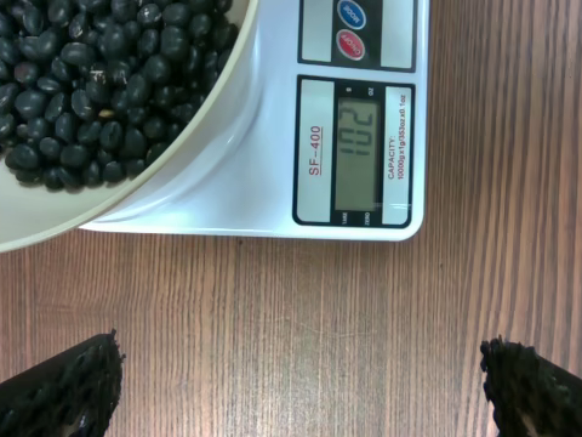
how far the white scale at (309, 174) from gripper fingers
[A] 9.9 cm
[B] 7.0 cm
A
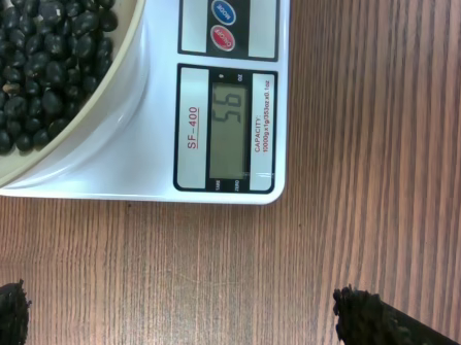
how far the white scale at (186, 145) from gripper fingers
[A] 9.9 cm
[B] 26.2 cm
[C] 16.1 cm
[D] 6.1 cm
A
